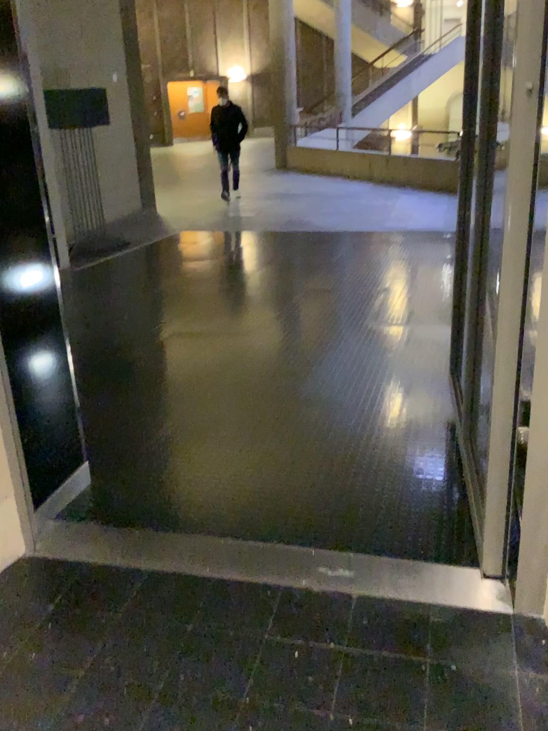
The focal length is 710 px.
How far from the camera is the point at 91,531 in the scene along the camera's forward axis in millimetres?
2254

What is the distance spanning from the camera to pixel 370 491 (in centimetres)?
246

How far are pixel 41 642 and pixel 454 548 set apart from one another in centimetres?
117

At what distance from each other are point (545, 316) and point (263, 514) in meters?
1.18

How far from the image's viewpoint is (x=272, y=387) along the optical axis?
3.33 metres

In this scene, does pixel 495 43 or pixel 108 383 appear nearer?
pixel 495 43

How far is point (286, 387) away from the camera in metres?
3.32

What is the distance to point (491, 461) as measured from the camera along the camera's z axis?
6.04 ft

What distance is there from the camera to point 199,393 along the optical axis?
3317 mm

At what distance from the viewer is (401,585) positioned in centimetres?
196

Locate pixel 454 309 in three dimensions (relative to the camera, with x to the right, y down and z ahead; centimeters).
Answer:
(62, -19, 245)

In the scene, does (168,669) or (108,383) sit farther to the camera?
(108,383)

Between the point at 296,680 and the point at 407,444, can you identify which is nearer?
the point at 296,680

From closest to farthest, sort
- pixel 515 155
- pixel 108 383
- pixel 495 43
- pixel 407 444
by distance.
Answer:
1. pixel 515 155
2. pixel 495 43
3. pixel 407 444
4. pixel 108 383

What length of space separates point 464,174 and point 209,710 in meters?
1.69

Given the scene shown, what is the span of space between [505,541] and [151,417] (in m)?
1.69

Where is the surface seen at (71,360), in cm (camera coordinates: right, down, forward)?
(-71, -2, 249)

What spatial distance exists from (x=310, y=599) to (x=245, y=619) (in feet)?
0.60

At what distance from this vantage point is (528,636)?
176 cm

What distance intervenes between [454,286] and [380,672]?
1.29 meters

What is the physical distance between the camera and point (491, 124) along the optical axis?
7.11ft

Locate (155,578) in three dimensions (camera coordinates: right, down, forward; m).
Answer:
(-0.33, 0.60, 2.03)

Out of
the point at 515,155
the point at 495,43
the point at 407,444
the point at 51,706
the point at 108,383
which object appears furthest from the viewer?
the point at 108,383
